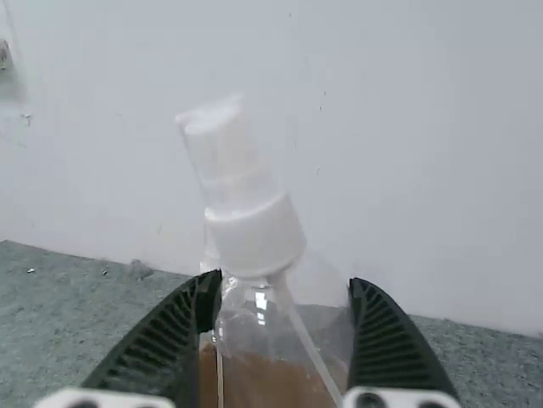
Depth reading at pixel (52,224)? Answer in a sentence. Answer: That's 512 millimetres.
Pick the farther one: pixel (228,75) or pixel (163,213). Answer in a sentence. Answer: My answer is pixel (163,213).
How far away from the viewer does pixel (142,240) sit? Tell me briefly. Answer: Around 452 millimetres.
